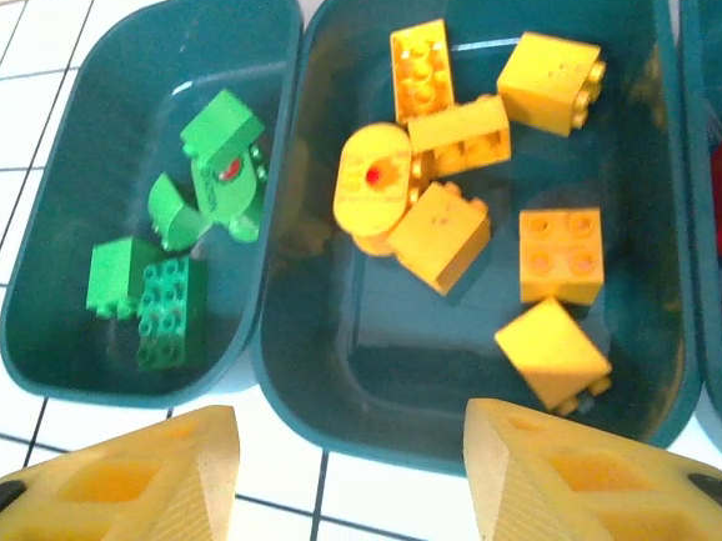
lateral offset of the yellow legos at <551, 73> from the gripper fingers (centimetres)?
right: 10.1cm
What planar move lines the claw up with the green legos at <220, 129>, no forward motion (centimetres)?
left: 6.9cm, up: 0.8cm
Approach-axis distance from fingertips to the yellow legos at <551, 73>, please. (Unit: centimetres)
~18.4cm
Project the fingertip-to-green legos at <220, 129> vector onto the approach axis: how long is it (centimetres)?
~20.9cm
